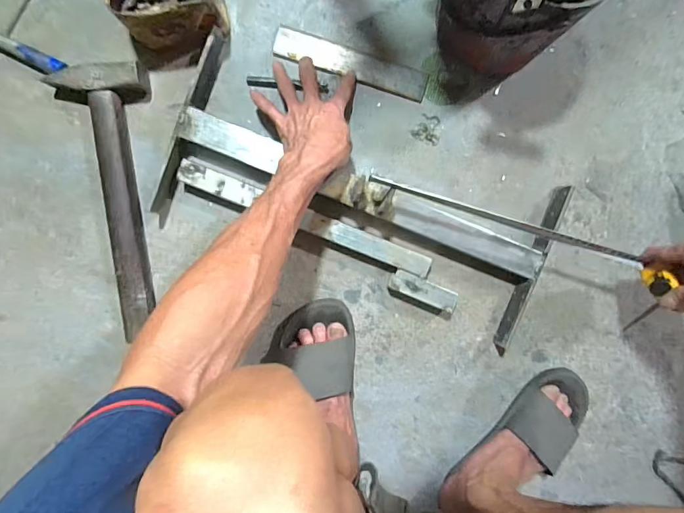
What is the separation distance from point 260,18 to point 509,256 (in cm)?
45.9

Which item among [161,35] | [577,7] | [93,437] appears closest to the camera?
[93,437]

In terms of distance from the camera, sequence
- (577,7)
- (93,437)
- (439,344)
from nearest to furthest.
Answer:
(93,437), (577,7), (439,344)

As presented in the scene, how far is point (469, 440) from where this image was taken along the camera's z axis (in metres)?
0.61

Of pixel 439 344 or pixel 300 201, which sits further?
pixel 439 344

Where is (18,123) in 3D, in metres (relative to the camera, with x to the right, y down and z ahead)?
(-0.413, -0.170, 0.567)

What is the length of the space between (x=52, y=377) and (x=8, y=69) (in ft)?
1.34

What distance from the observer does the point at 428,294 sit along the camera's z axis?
0.57 metres

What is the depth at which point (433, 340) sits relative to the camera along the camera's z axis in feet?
1.98

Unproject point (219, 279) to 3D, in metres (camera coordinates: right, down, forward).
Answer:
(-0.099, 0.019, 0.351)

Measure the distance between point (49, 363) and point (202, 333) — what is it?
418mm

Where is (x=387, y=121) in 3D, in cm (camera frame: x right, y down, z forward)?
(6.4, -18.8, 57.8)

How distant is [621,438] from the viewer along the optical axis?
62.2 cm

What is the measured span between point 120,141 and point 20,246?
20.0 centimetres

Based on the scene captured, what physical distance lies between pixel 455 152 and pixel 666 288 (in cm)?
31.1

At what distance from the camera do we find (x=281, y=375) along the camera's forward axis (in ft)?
0.78

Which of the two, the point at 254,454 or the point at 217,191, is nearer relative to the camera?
the point at 254,454

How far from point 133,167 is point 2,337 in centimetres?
29.5

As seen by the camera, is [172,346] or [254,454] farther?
[172,346]

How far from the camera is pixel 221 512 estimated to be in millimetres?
167

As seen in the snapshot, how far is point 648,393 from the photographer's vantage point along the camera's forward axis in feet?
2.03

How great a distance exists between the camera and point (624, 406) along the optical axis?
2.036ft

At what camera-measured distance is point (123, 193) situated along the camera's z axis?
1.800 ft
